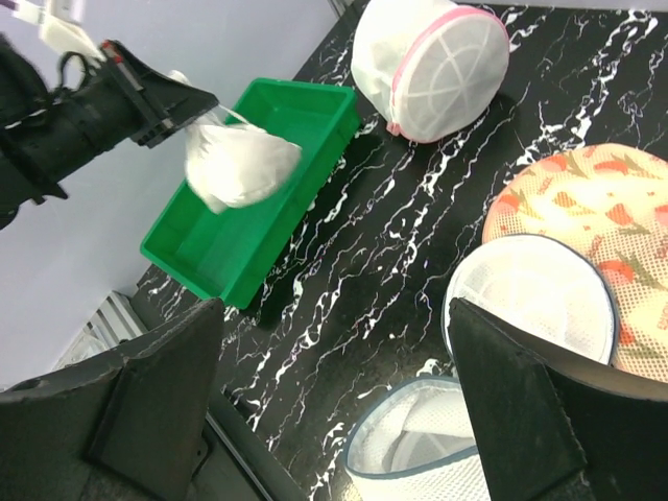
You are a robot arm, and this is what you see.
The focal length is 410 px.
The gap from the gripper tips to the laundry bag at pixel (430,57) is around forty centimetres.
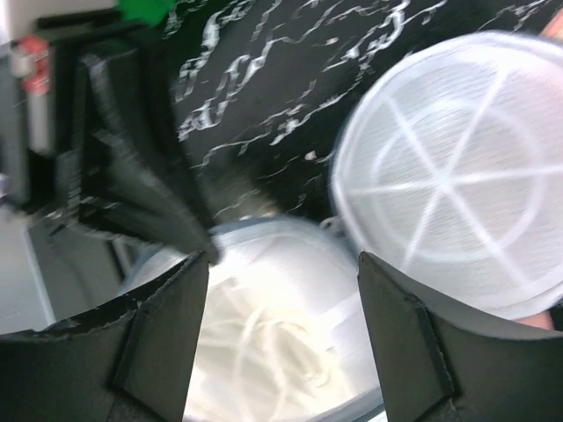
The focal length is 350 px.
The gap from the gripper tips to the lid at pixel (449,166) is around fourteen centimetres.
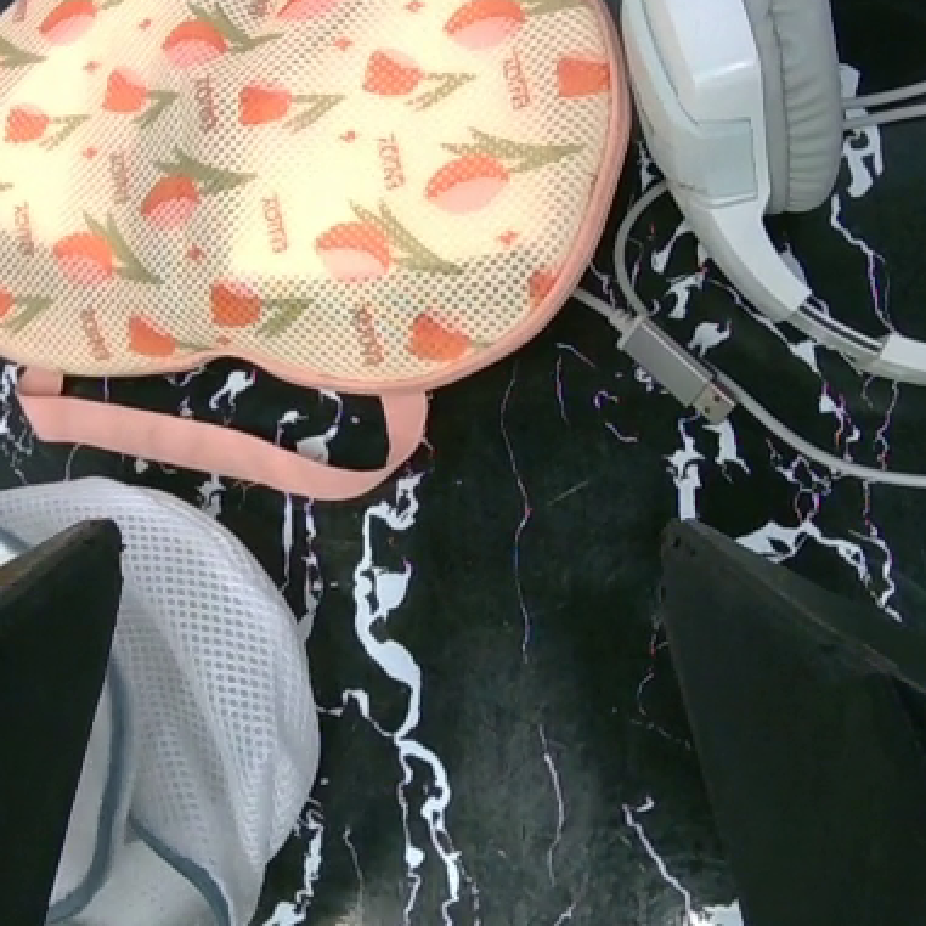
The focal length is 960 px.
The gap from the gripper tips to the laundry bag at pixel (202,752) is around twenty-one centimetres.
